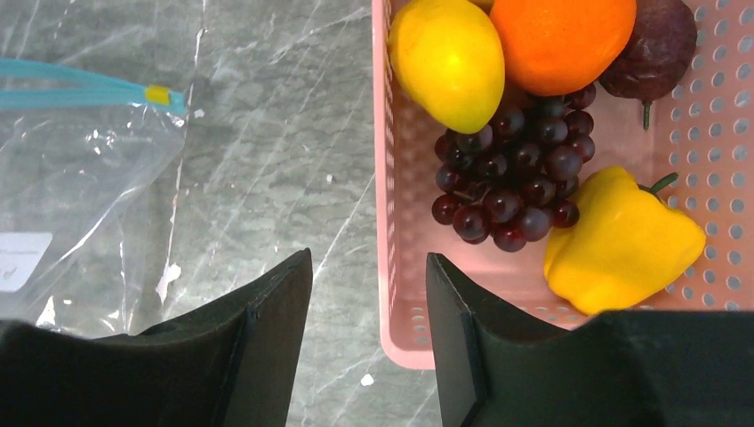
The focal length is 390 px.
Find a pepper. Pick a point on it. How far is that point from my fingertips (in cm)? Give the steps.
Where the fingertips would meet: pixel (368, 260), depth ≈ 14.9 cm
Pepper: pixel (616, 257), depth ≈ 22.2 cm
Forward = object depth - fingertip depth = 22.2 - 14.9 = 7.3 cm
Right of the fingertips ≈ 14.1 cm
Down from the fingertips ≈ 0.8 cm
Total distance = √(forward² + right² + down²) = √(7.3² + 14.1² + 0.8²) = 15.9 cm
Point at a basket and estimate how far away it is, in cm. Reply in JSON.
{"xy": [694, 141], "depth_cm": 24.2}
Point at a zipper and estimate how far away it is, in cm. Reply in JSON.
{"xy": [103, 89], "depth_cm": 24.5}
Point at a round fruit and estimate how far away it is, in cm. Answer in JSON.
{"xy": [564, 37], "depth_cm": 19.4}
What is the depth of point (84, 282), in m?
0.306
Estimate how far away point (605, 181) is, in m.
0.241
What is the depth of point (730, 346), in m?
0.032
